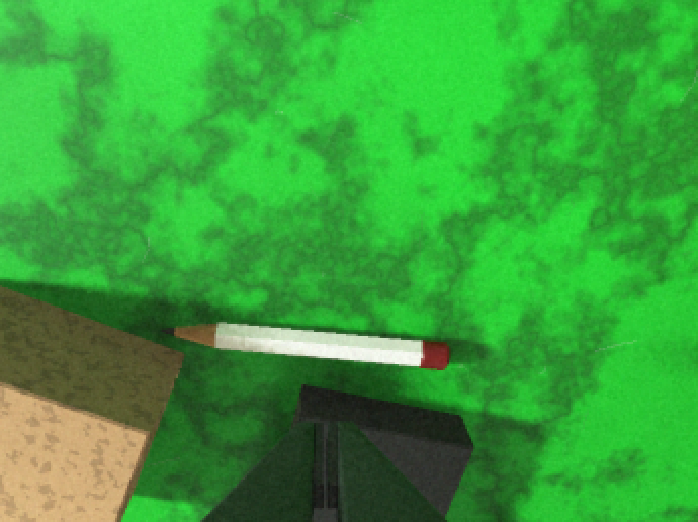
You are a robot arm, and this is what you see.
For alignment with the box at (x=9, y=433), would you move the gripper left or right? Answer in JSON.
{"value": "left"}
For alignment with the spot at (x=563, y=108), would you move the gripper left or right? Answer in JSON.
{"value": "right"}
L/R offset to the pencil at (x=318, y=344) from the tips? Use centimetres. Answer in JSON. Count right as positive.
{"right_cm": -0.3}
Give the along-axis distance from the fingertip plane to the box at (x=9, y=433). Use centimetres. Answer in JSON.
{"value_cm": 2.1}
Need the vertical delta between the gripper's pointing axis and the spot at (x=563, y=108) in gripper coordinates. Use centimetres. Answer in JSON. Use signs: + is up.
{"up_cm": 7.2}
What advance is still needed to bring the fingertips level with the spot at (x=563, y=108)? Use centimetres. Answer in JSON.
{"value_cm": 7.5}
How far past the fingertips, in the pointing direction, is the pencil at (x=318, y=344)? Use centimetres. Answer in JSON.
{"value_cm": 6.5}
